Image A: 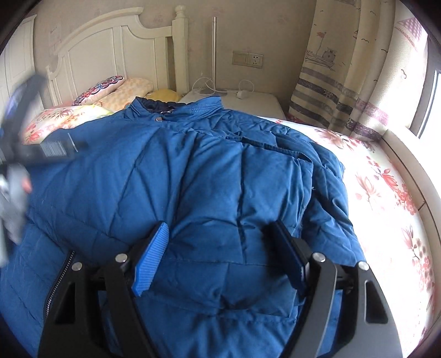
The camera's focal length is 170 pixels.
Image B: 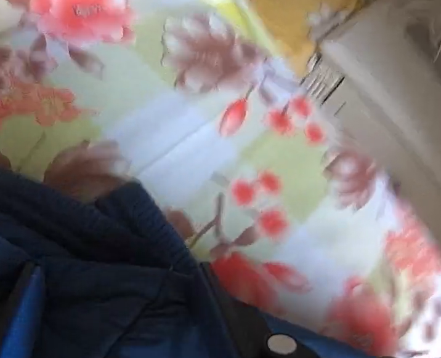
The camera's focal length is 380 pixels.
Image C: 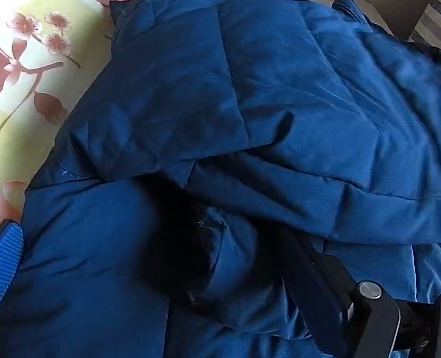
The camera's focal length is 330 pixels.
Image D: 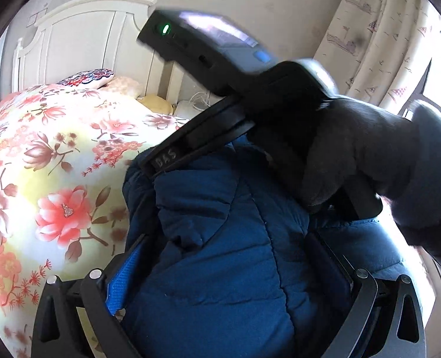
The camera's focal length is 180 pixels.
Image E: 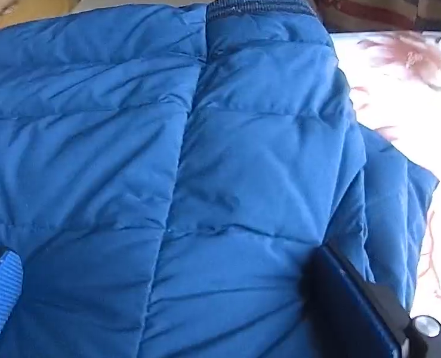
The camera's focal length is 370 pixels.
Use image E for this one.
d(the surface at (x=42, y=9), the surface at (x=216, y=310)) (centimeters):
95
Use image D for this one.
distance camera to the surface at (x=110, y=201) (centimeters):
17
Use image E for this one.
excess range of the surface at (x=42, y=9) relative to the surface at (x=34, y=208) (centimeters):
67
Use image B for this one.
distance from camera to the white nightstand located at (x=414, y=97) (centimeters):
61
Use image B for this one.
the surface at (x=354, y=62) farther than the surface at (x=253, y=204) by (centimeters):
36
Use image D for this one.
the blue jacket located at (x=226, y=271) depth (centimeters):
7
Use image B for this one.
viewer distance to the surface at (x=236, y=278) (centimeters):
19
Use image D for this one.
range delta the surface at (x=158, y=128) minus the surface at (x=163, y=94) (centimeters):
-65
